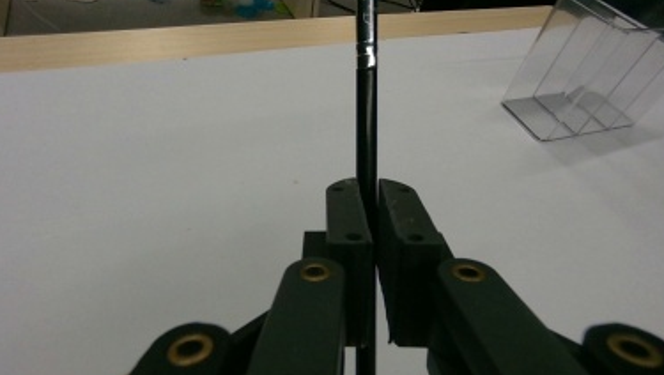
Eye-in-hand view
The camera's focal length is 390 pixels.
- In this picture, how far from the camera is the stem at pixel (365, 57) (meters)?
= 0.094
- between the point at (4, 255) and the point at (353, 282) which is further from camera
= point at (4, 255)
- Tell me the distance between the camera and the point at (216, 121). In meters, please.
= 0.282
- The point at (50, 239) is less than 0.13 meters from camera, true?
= No
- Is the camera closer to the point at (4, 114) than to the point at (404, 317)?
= No
